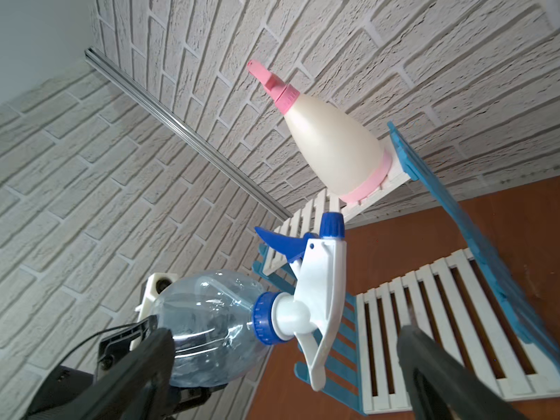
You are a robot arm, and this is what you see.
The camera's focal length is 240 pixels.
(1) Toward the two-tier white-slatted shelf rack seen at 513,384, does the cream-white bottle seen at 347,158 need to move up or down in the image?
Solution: down
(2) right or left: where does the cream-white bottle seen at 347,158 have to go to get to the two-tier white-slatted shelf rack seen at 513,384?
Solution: right
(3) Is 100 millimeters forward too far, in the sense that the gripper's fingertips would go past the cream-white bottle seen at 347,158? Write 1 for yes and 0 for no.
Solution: 0
